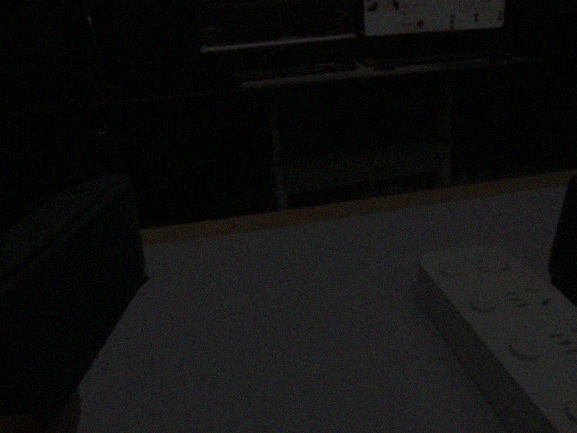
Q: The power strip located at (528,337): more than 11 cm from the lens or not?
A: Yes.
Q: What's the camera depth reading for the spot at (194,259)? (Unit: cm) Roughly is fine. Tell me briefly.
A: Close to 43 cm.
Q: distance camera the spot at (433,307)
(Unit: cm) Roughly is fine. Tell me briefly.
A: 29 cm, roughly.
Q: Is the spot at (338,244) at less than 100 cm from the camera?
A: Yes.
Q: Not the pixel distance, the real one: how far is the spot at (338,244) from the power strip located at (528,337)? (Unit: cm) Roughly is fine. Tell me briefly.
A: Best guess: 22 cm.
